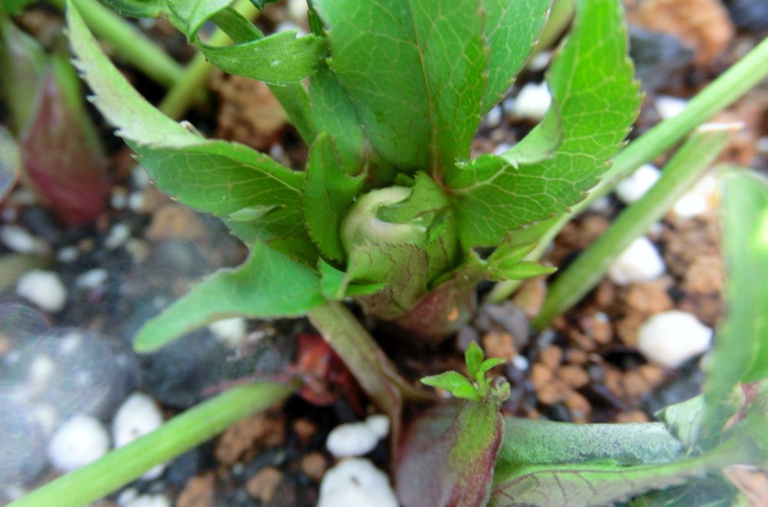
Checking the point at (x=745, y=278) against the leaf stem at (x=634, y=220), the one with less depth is the point at (x=745, y=278).
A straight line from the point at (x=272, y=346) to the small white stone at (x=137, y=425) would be 1.9 centimeters long.
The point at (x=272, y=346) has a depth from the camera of 10.2 centimeters.
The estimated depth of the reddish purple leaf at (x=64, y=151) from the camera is 11.5 centimeters.
